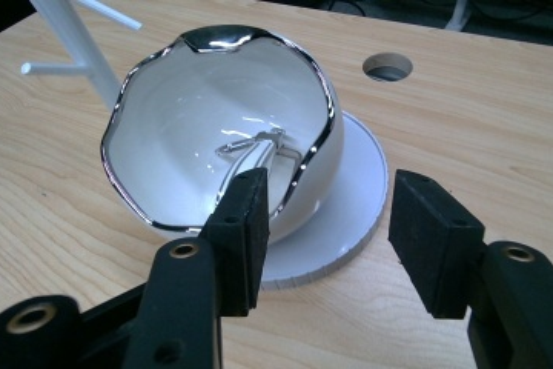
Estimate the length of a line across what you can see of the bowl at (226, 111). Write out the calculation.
True size ≈ 13.4 cm
Edges: (108, 127), (342, 137)
Apparent size = sqrt((342 - 108)^2 + (137 - 127)^2) = 234 px
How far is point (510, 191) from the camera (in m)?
0.24
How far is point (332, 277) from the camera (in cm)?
21.6
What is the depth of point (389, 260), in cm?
21.8
